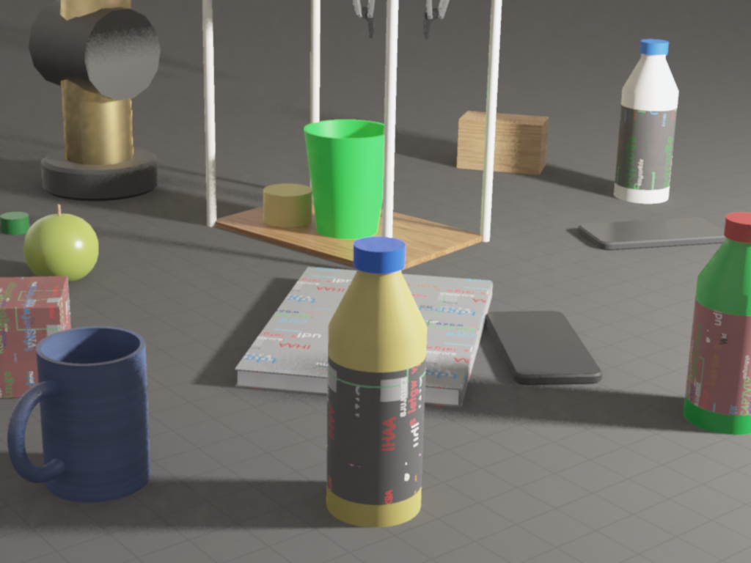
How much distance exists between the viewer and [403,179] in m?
1.565

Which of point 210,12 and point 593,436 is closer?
point 593,436

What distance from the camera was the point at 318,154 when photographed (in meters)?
1.288

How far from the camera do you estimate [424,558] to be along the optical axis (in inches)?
29.70

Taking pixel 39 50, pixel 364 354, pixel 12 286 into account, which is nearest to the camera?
pixel 364 354

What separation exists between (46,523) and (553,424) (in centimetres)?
35.3

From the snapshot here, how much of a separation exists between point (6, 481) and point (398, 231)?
23.69 inches

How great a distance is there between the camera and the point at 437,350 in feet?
3.332

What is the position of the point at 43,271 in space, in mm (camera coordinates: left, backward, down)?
(292, -1165, -9)

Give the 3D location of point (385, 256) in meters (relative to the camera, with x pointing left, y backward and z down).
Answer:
(-0.006, -0.746, -0.014)

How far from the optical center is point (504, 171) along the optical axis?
1.612m

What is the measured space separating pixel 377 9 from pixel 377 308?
236.0 cm

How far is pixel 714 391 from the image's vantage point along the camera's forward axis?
2.994 ft

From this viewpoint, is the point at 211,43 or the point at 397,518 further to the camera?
the point at 211,43

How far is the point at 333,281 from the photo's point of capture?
116.4 cm

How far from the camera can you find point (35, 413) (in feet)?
3.042

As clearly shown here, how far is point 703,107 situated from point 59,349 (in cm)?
141.5
